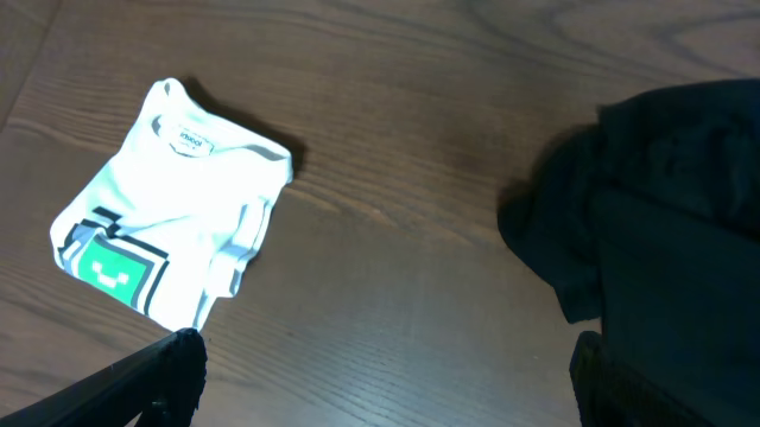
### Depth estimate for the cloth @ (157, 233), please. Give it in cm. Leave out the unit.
36.6

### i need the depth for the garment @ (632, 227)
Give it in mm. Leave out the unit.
334

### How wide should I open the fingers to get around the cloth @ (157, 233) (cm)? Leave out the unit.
17.9

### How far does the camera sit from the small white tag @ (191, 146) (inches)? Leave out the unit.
14.8

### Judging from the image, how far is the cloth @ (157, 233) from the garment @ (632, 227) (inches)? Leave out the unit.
17.1

